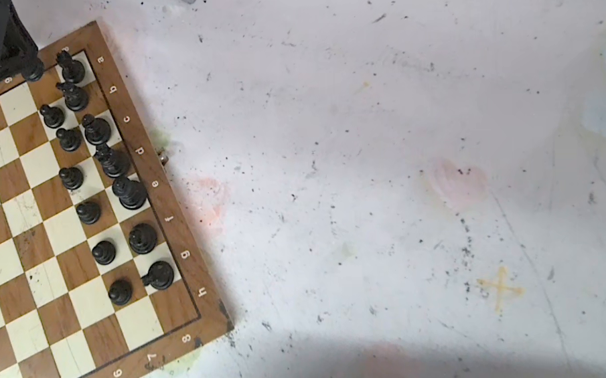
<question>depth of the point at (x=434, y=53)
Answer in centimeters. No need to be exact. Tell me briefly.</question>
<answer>37 cm or so.</answer>
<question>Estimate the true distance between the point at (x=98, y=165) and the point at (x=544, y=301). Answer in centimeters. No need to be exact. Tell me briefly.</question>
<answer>About 30 cm.</answer>
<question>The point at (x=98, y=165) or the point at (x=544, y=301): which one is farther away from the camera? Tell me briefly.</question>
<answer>Farther: the point at (x=544, y=301)</answer>
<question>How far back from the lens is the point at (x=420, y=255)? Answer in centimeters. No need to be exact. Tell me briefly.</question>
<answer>Close to 34 cm.</answer>
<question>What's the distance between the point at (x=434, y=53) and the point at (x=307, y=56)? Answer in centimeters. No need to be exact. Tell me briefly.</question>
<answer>roughly 9 cm</answer>
